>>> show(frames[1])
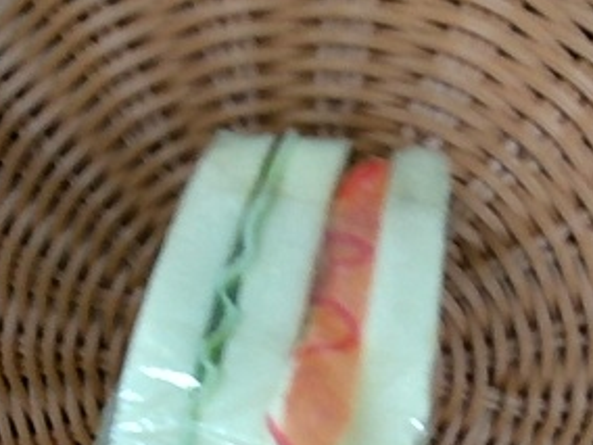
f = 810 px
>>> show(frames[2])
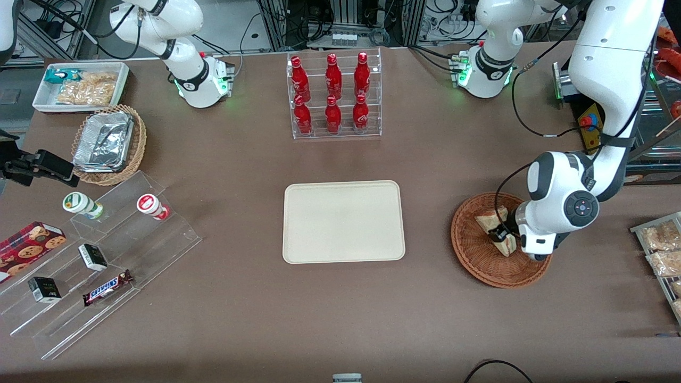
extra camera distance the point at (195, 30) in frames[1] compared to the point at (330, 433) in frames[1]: 48 mm
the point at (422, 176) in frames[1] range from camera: 153 mm
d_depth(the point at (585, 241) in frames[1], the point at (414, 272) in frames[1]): 34 mm
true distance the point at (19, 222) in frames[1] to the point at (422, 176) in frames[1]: 90 mm
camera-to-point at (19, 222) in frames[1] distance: 181 mm
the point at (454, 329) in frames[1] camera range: 181 mm
